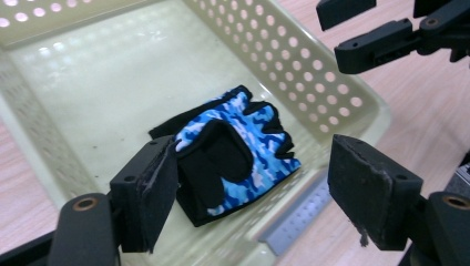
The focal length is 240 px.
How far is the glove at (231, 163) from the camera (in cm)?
22.0
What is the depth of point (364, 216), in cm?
7.7
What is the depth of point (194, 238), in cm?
19.1
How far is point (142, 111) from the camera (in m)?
0.23
